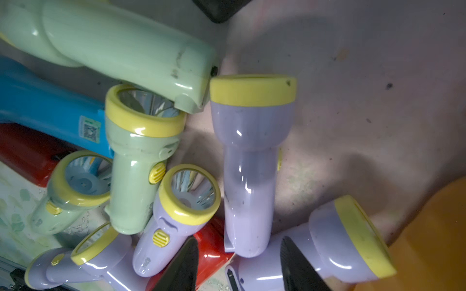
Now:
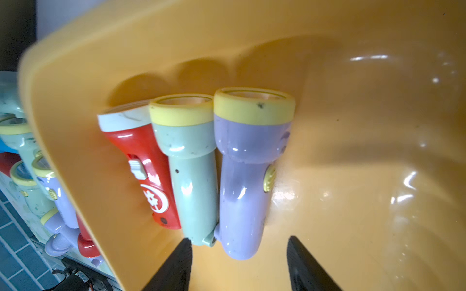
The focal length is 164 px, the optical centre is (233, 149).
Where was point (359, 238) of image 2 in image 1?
out of view
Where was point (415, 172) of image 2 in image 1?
out of view
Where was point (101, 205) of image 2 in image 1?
out of view
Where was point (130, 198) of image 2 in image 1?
out of view
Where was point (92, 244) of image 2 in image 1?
out of view
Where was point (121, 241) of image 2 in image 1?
out of view
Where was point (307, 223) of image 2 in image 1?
out of view
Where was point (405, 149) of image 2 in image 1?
out of view
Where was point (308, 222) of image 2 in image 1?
out of view
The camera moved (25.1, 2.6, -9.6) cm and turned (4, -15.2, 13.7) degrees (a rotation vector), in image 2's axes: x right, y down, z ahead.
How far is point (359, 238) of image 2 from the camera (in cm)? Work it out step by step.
In image 1: out of view, so can't triangulate
Depth ≈ 12.6 cm
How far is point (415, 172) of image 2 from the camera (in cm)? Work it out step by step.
In image 1: out of view, so can't triangulate
Depth ≈ 9.8 cm
